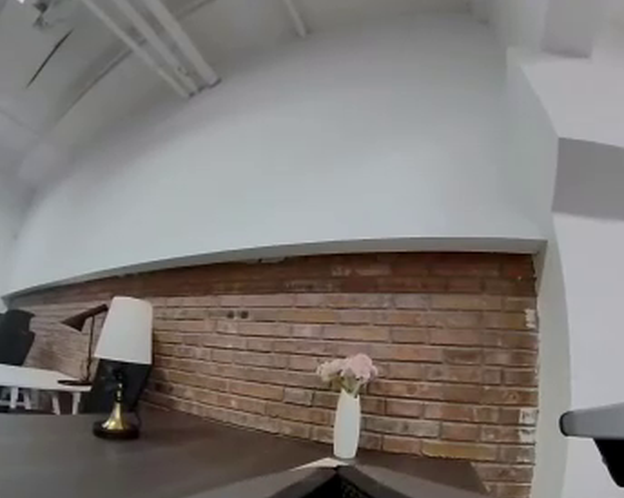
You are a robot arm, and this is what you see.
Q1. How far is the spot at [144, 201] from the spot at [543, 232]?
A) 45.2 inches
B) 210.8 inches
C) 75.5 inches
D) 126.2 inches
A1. C

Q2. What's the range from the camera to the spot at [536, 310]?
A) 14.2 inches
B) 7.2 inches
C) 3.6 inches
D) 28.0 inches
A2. D

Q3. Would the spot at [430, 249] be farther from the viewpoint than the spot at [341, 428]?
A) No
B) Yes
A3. B

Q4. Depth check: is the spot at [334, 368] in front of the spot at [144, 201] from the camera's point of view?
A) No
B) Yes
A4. B

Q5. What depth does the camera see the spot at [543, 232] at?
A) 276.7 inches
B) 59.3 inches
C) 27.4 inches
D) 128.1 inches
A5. C

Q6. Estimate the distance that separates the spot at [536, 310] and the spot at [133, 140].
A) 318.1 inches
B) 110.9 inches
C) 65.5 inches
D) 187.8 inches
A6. B

